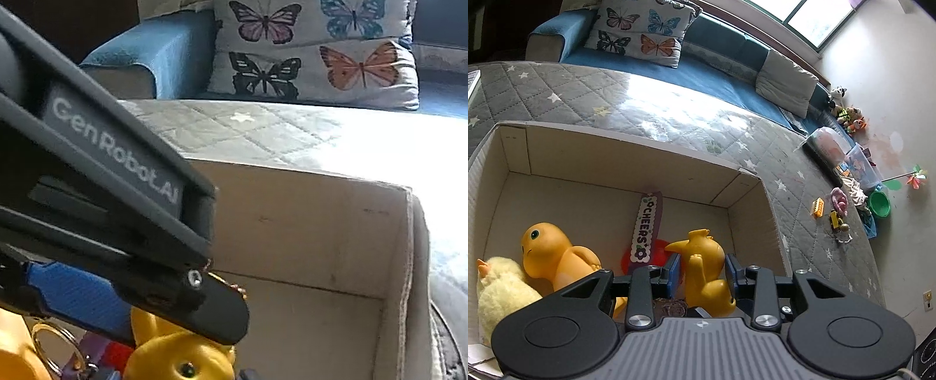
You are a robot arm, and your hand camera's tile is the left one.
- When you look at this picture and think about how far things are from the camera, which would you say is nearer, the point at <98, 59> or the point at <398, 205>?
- the point at <398, 205>
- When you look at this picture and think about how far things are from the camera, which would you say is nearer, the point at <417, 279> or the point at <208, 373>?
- the point at <208, 373>
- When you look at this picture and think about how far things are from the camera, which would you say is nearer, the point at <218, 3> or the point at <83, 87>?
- the point at <83, 87>
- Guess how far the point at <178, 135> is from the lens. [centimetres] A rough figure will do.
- 46 cm
